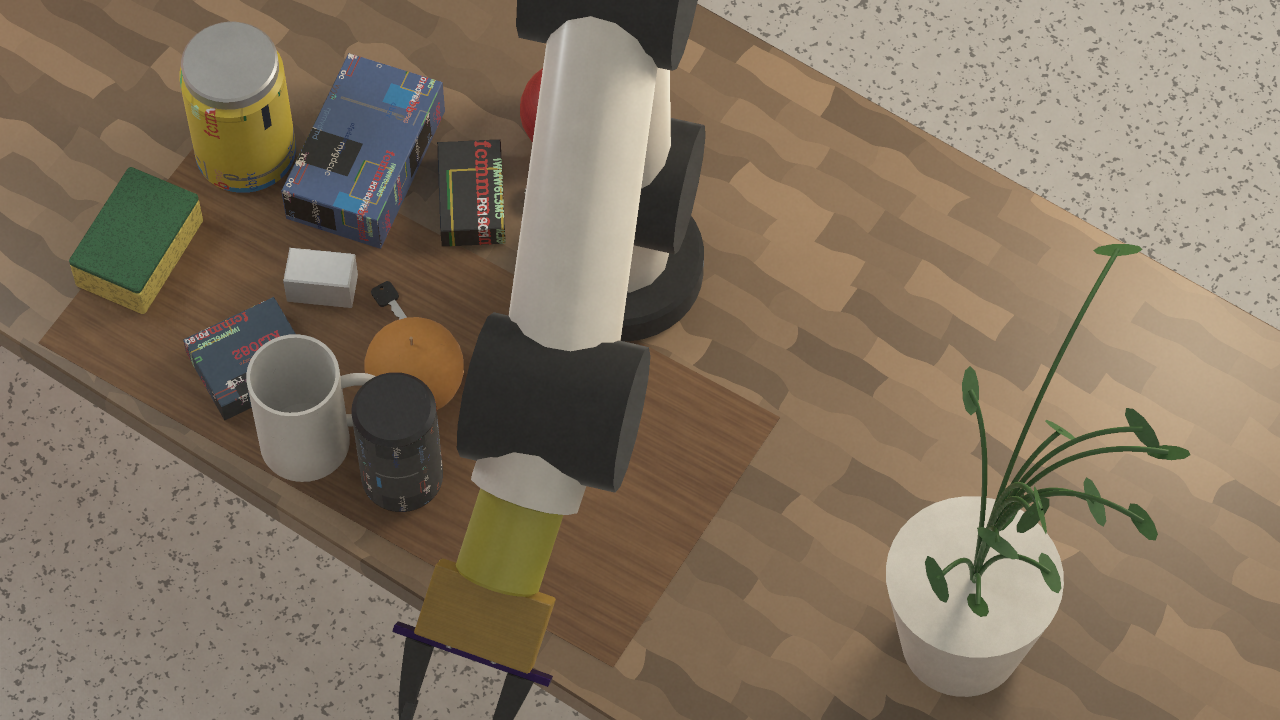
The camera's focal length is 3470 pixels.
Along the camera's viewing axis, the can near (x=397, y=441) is 2.68 meters out.
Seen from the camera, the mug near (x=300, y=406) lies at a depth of 2.83 meters.
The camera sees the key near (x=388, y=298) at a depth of 2.88 meters.
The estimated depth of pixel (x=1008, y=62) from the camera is 3.81 meters.
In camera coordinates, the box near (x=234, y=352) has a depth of 2.83 meters.
